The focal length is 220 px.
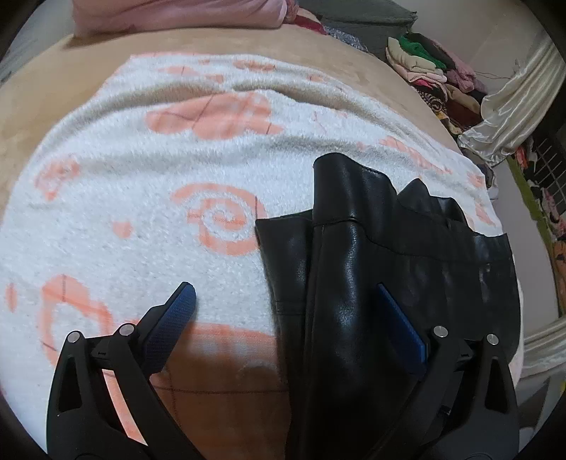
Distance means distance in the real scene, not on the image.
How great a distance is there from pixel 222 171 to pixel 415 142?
1.393 ft

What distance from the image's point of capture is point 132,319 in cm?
10.1

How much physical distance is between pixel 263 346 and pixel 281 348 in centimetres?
1.2

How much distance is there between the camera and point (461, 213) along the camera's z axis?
0.845ft

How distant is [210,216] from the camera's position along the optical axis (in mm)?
154

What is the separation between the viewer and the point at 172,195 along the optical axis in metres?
0.15

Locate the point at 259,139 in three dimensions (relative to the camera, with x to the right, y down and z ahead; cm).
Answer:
(-2.3, -8.7, 20.7)

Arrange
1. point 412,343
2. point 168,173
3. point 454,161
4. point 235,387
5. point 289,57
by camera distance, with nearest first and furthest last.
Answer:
1. point 412,343
2. point 235,387
3. point 168,173
4. point 289,57
5. point 454,161

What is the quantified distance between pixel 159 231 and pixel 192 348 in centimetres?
8.0

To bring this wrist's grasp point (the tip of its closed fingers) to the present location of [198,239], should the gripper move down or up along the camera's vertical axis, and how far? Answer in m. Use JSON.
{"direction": "up", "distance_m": 0.025}

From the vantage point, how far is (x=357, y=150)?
0.26 metres

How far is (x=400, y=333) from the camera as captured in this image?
7.4 centimetres

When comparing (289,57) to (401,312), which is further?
(289,57)

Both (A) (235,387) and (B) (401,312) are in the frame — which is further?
(A) (235,387)

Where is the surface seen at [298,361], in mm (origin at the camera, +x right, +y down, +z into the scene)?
(9, 76, 106)

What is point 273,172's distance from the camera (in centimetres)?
19.7

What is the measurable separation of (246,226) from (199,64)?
0.30 meters

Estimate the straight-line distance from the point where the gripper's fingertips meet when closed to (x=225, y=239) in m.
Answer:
0.05

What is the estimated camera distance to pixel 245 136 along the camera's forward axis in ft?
0.67

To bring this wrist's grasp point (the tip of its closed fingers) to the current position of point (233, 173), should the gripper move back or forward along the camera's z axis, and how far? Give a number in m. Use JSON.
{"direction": "forward", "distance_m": 0.050}

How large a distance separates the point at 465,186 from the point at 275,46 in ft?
2.03

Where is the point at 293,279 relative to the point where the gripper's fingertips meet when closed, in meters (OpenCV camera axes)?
(0.007, -0.004, -0.005)

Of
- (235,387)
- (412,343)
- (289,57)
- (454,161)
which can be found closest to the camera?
(412,343)

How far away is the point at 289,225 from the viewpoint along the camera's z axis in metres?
0.14

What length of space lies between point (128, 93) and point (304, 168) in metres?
0.22

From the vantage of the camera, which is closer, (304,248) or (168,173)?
(304,248)

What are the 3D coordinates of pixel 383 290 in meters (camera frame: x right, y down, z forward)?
(0.051, 0.033, 0.099)
